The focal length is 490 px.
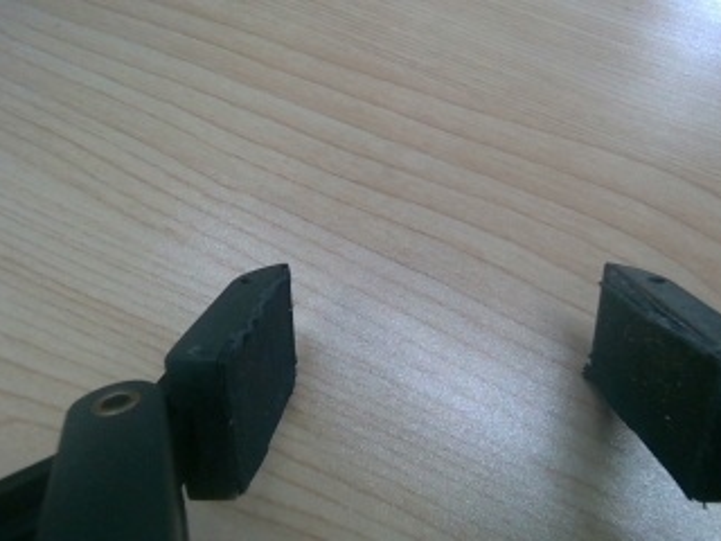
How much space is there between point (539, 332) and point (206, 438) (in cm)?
7.3

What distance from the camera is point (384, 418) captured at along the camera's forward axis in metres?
0.100

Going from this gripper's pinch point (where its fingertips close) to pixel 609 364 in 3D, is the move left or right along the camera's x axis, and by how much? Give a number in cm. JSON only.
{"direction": "right", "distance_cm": 2.5}

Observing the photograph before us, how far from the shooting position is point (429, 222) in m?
0.123

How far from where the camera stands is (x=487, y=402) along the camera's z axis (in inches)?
3.92

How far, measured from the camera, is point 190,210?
131mm

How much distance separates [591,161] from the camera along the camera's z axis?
0.129 meters

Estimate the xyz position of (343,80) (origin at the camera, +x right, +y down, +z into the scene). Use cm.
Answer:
(-0.5, -5.9, 15.2)

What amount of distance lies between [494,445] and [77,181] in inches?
4.99

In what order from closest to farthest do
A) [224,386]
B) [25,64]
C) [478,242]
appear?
[224,386] < [478,242] < [25,64]

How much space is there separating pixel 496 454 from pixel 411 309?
0.117 feet

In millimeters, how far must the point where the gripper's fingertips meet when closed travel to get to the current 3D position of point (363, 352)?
20

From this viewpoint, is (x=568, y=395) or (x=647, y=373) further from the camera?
(x=568, y=395)

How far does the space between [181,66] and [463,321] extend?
122 mm

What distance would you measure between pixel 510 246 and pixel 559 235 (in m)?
0.013

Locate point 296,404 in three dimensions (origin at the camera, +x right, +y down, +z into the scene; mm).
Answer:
(-13, 28, 103)

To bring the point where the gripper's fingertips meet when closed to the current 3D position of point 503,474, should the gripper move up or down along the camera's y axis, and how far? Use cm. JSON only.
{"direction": "down", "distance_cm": 3.1}

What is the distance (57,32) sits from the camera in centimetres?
17.4

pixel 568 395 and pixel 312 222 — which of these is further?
pixel 312 222

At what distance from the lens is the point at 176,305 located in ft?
0.385

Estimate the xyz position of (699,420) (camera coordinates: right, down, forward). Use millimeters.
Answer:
(45, 20, 61)

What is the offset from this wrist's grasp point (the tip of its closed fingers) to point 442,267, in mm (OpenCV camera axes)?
(1, -9, 5)

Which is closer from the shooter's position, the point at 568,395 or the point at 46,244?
the point at 568,395

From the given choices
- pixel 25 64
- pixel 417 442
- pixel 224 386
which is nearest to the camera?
pixel 224 386

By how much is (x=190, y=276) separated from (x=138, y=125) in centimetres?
5.7

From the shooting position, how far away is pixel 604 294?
82mm

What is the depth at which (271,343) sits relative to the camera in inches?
3.17
